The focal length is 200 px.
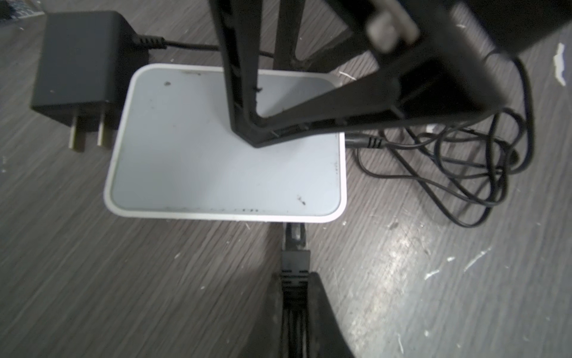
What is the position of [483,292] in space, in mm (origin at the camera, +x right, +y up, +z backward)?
(99, -59, -104)

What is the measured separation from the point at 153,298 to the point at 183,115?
8.2cm

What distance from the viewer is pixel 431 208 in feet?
0.367

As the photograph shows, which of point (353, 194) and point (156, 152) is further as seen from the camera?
point (353, 194)

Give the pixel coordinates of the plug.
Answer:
[294,239]

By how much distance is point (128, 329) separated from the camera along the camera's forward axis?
9.1 cm

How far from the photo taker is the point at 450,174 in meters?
0.115

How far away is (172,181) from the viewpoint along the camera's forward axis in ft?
0.285

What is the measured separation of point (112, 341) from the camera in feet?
0.294

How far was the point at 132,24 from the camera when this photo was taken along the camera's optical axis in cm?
12.8

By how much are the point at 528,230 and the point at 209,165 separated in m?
0.175

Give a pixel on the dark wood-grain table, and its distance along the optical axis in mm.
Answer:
(92, 279), 95 mm

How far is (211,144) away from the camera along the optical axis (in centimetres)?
9.1

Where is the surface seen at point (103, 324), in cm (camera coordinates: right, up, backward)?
(-8.6, -6.5, -9.1)

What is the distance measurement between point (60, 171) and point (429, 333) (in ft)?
0.666

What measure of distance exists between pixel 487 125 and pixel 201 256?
0.600 feet

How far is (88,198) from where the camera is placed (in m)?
0.103
